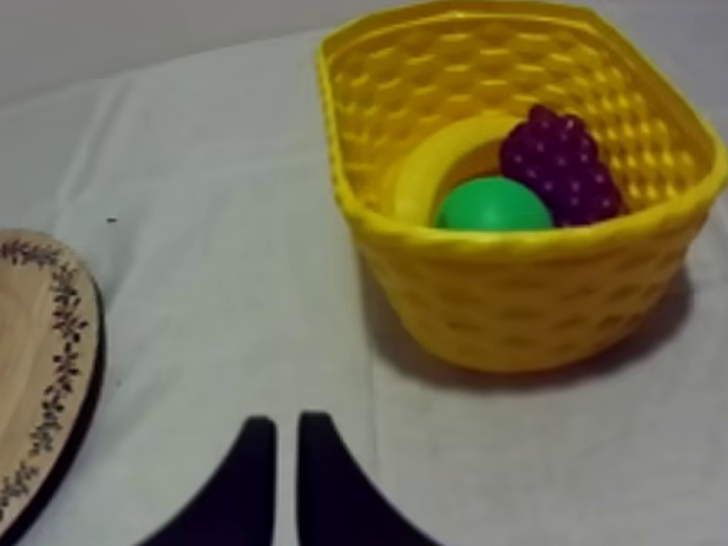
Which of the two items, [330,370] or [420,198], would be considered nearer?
[330,370]

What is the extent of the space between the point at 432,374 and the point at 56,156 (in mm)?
394

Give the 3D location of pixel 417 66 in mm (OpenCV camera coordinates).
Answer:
(35, -129, 394)

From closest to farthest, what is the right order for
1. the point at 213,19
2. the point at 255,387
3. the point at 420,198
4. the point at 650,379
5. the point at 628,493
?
1. the point at 628,493
2. the point at 650,379
3. the point at 255,387
4. the point at 420,198
5. the point at 213,19

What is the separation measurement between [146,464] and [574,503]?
0.202 metres

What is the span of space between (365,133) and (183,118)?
0.676ft

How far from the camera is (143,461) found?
11.78 inches

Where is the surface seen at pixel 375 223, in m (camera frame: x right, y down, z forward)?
(0.004, -0.018, 0.245)

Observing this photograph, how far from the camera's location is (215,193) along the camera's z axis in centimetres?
44.3

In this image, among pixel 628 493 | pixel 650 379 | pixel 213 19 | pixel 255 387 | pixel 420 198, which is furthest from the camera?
pixel 213 19

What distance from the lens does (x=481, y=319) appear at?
10.47 inches

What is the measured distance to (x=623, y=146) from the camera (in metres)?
0.350

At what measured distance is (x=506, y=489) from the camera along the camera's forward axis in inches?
10.54

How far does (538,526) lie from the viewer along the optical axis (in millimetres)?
253

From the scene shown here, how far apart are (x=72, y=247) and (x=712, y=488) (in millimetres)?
418

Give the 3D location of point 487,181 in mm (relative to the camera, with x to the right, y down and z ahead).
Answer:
(62, -45, 319)

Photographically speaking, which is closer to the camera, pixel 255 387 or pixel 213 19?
pixel 255 387

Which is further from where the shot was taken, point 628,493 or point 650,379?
point 650,379

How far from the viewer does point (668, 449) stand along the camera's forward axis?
0.268 metres

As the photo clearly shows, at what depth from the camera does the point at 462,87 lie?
0.411 metres

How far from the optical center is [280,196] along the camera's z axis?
1.412 feet

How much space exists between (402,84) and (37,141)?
1.181 ft

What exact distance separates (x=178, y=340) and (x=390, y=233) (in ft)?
0.544
